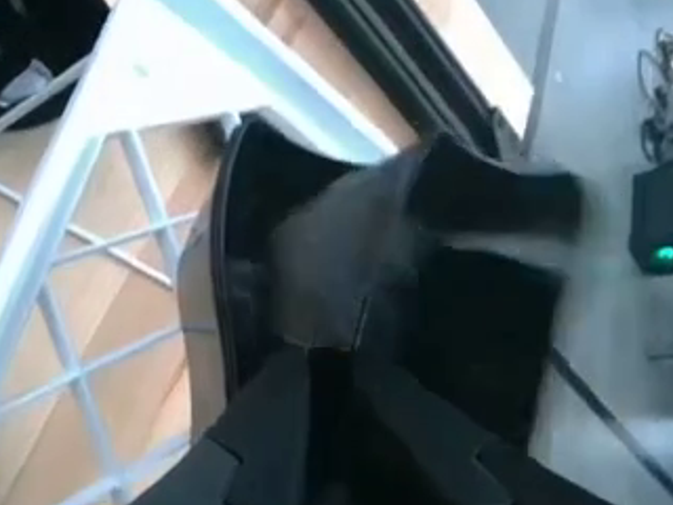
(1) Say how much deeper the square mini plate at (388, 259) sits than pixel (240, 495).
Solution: ~5.3 centimeters
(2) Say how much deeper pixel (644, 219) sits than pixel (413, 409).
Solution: ~303.5 centimeters
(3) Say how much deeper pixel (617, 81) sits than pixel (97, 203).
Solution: ~276.2 centimeters
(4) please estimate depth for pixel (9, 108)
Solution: ~27.6 centimeters
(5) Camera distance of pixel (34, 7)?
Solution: ~28.1 centimeters
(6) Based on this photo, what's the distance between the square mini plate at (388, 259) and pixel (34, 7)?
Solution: ~24.3 centimeters
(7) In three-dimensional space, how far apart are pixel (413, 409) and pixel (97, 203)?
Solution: ~27.4 centimeters
